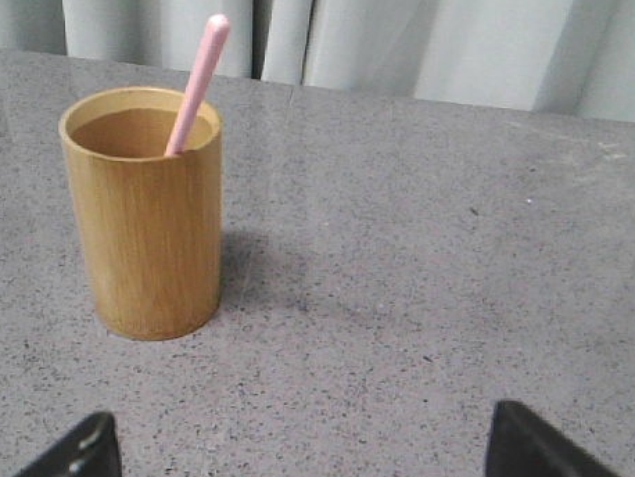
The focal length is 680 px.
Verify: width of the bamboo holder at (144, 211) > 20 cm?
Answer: no
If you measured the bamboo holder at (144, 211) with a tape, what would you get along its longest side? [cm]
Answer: 14.4 cm
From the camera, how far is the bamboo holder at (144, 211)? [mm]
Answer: 347 mm
